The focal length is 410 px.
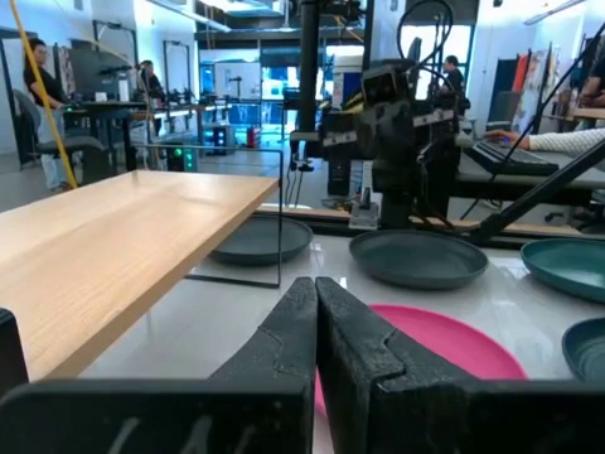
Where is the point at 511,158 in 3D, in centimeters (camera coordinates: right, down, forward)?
(51.7, -17.1, 104.6)

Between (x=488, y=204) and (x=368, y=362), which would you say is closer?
(x=368, y=362)

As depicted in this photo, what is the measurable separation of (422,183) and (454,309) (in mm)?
270

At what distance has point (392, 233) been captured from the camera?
0.703 metres

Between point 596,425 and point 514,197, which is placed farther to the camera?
point 514,197

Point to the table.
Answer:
(109, 217)

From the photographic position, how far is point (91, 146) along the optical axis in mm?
2798

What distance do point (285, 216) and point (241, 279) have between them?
27.2cm

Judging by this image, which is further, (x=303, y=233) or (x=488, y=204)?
(x=488, y=204)

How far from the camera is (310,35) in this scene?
1.077 m

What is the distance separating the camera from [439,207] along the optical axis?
1.023 m

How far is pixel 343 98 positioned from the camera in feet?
4.069

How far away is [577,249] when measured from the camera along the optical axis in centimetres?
64.6

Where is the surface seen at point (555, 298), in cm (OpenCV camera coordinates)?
(33.1, 9.4, 55.4)

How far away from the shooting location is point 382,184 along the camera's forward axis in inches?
28.58

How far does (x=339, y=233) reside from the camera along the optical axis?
0.753m

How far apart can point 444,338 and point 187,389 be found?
447 millimetres

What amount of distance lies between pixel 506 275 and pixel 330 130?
23.27 inches
